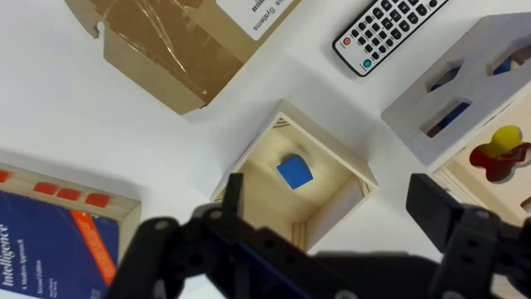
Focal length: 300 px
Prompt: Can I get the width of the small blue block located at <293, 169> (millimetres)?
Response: about 32 millimetres

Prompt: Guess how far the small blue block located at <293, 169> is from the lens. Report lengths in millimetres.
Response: about 372 millimetres

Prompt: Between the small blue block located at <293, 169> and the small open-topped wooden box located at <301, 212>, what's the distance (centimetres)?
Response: about 7.1 centimetres

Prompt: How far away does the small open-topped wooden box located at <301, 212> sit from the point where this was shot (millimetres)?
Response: about 409 millimetres

